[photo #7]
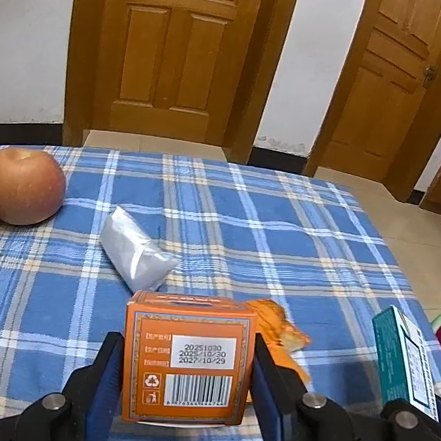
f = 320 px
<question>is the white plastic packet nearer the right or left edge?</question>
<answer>left</answer>
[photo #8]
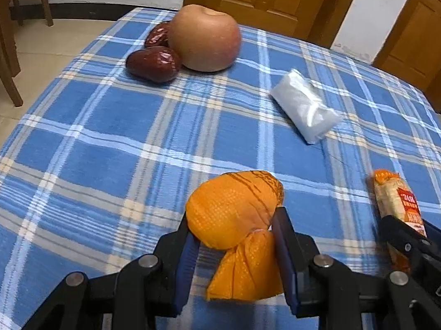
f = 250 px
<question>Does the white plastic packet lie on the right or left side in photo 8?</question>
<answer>right</answer>
